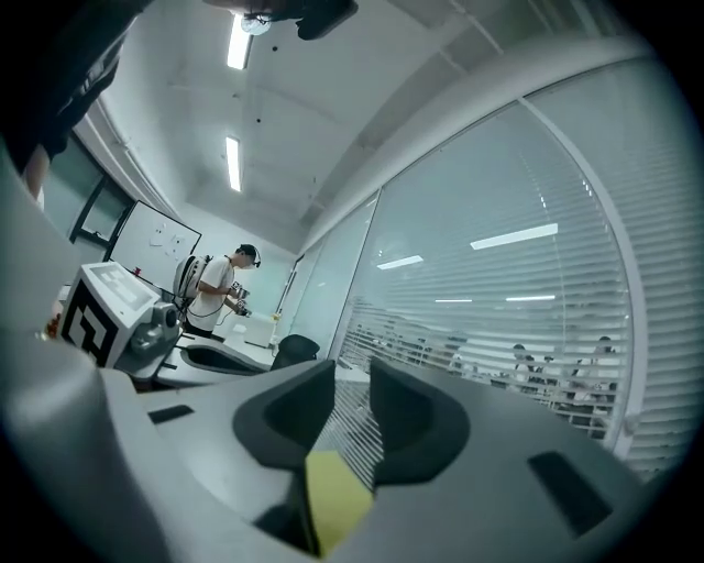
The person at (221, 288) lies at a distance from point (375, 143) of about 2.386 m.
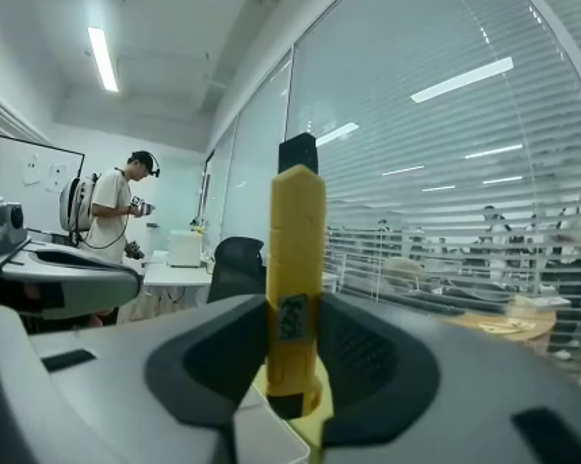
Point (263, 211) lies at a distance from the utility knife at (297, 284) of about 1.035 m.
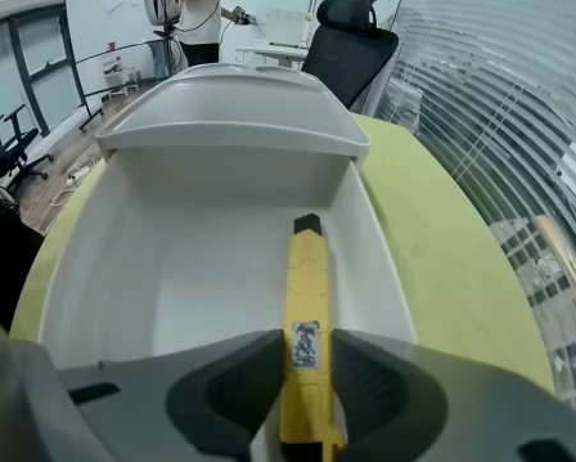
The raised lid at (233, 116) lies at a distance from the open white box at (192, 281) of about 0.122 m.
